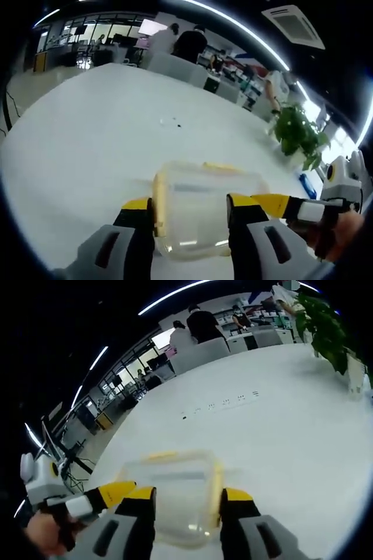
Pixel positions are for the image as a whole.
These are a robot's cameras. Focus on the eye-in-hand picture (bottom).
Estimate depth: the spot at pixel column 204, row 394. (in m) 0.41 metres
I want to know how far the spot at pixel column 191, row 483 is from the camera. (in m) 0.19 metres
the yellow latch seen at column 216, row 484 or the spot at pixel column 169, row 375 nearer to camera the yellow latch seen at column 216, row 484
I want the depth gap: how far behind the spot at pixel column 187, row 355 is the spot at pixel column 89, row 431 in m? 3.70 metres
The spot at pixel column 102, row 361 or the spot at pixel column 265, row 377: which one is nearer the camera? the spot at pixel column 265, row 377
